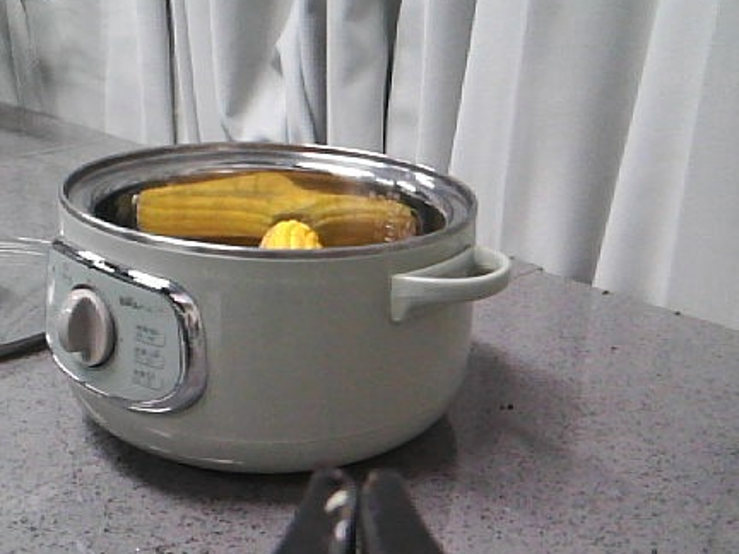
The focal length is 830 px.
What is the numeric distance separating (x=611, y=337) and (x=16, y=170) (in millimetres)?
723

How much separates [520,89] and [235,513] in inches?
19.27

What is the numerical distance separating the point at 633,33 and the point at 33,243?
0.55 metres

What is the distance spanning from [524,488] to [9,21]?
1.20m

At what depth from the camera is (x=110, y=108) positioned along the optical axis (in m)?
1.23

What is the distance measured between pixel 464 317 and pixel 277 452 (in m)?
0.12

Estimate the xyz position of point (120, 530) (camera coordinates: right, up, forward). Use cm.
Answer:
(-11.8, -12.1, 39.5)

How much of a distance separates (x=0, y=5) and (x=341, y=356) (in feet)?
3.85

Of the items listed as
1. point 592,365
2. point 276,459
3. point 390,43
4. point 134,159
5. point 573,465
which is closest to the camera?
point 276,459

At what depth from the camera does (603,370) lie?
0.59 meters

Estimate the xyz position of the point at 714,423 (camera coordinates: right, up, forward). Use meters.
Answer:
(0.218, -0.093, 0.533)

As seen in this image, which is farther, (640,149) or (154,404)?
(640,149)

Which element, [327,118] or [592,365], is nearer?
[592,365]

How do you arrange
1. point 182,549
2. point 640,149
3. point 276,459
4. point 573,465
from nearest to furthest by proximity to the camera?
point 182,549, point 276,459, point 573,465, point 640,149

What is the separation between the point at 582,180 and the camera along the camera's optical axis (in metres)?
0.76

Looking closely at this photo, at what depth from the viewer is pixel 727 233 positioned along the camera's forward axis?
668 millimetres

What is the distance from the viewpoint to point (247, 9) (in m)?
0.99

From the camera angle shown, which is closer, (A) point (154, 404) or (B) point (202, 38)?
(A) point (154, 404)

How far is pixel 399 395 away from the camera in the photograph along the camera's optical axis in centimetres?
43.0

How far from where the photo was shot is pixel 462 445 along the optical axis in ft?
1.60

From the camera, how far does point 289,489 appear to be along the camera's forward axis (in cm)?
43.4

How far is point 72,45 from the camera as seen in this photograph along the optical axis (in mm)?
1246

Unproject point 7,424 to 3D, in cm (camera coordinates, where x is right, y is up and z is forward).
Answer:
(-20.6, -8.4, 47.6)
